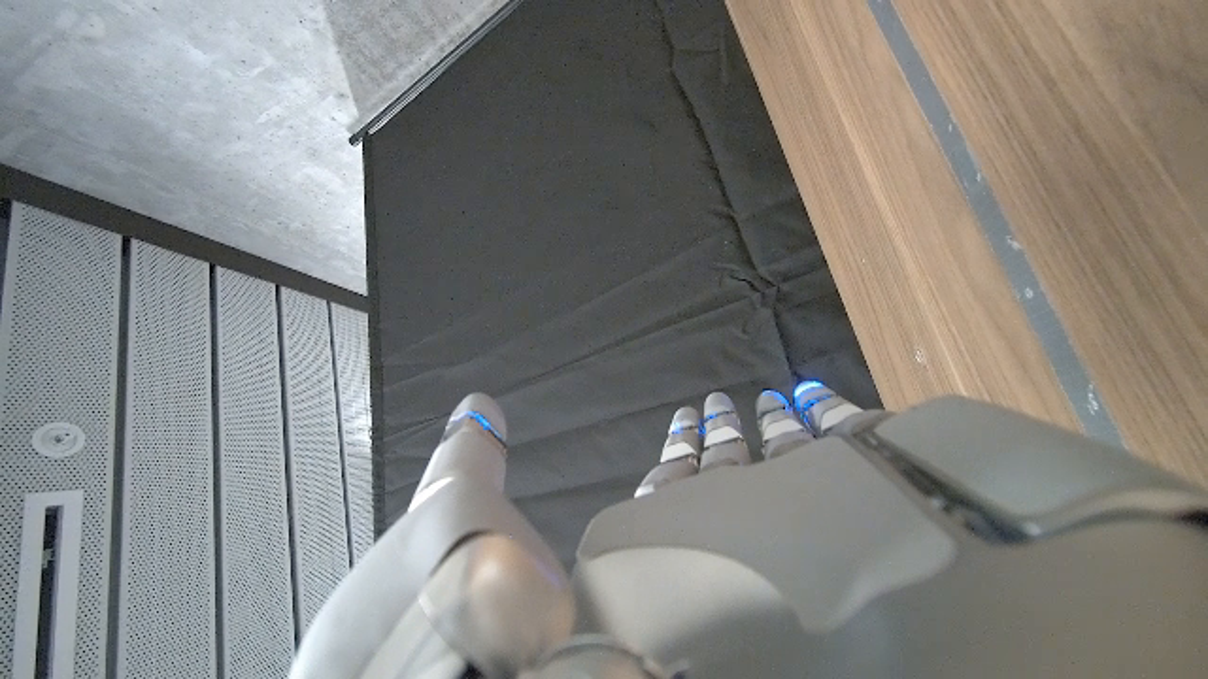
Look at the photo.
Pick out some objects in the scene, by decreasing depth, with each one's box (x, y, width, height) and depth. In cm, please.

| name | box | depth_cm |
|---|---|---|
| black fabric curtain | [364, 0, 516, 564] | 72.5 |
| wooden panel | [729, 0, 349, 428] | 28.6 |

